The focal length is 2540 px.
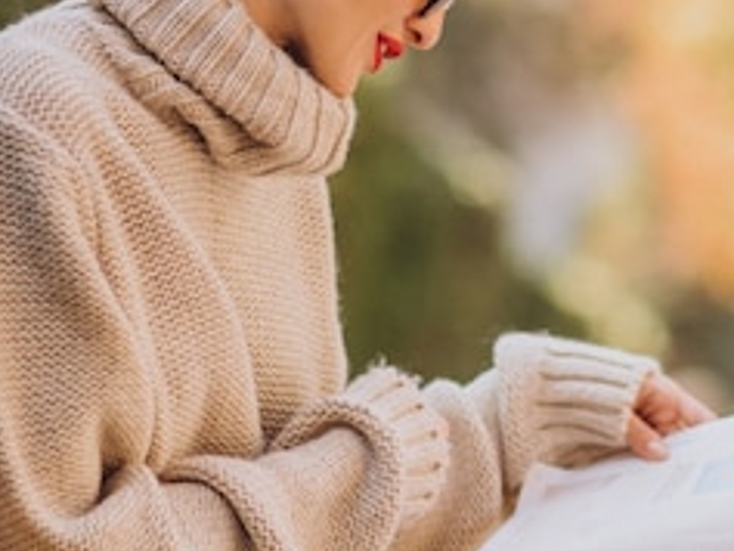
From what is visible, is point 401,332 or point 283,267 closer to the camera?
point 283,267

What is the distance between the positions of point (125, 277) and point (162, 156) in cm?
21

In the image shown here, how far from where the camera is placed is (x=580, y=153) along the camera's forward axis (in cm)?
4895

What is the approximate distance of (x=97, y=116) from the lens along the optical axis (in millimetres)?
2897

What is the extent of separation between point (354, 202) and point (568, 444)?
546cm

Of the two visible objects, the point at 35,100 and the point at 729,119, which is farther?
the point at 729,119

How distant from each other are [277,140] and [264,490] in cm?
43

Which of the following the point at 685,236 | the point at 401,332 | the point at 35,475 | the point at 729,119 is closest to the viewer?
the point at 35,475

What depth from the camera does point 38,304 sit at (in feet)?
9.10

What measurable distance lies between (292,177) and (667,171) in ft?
78.2

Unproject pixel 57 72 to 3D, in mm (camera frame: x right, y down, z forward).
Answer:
(-348, -228, 2908)

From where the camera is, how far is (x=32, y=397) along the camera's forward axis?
9.04 ft

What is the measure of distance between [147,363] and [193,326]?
0.56 ft

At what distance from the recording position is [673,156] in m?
26.0

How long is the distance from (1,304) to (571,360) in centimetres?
98

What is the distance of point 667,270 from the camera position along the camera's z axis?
41.6 meters

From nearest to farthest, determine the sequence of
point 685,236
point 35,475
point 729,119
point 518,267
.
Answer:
point 35,475 < point 518,267 < point 729,119 < point 685,236

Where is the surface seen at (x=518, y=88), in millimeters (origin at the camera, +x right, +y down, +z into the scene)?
(1984, -2451, 33308)

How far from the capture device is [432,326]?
32.5 feet

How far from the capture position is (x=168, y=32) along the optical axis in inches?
119

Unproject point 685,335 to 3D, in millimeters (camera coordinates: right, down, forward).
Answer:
(5460, 1031, 43363)

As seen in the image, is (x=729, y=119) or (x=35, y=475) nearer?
(x=35, y=475)

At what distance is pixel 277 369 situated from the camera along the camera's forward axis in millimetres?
3194
